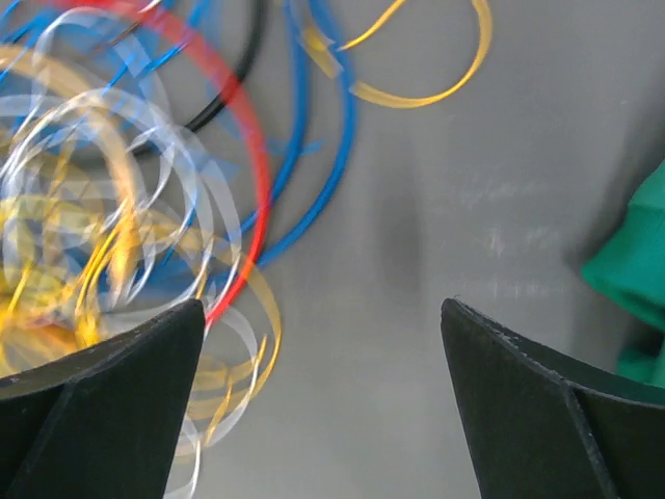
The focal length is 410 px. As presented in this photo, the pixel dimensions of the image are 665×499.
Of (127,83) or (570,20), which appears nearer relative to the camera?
(570,20)

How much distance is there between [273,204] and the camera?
22.9cm

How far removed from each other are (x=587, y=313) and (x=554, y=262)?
0.032m

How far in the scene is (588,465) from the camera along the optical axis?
0.066 metres

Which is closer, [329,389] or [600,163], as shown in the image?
[600,163]

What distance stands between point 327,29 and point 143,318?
0.199 m

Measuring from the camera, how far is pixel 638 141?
0.196 metres

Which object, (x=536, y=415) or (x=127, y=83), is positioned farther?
(x=127, y=83)

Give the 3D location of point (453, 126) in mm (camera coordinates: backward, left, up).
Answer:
(-208, -62, 65)

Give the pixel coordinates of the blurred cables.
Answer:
(156, 208)

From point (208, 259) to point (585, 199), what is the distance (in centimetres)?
20.6

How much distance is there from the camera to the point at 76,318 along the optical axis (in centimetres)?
25.4

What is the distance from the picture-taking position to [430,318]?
0.225 m

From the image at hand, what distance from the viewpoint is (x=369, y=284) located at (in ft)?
0.746

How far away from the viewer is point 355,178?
220 mm

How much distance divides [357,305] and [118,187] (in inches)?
6.17

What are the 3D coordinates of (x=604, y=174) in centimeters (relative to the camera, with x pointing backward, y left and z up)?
(-20.0, -13.5, 3.9)

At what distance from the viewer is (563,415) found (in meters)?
0.073
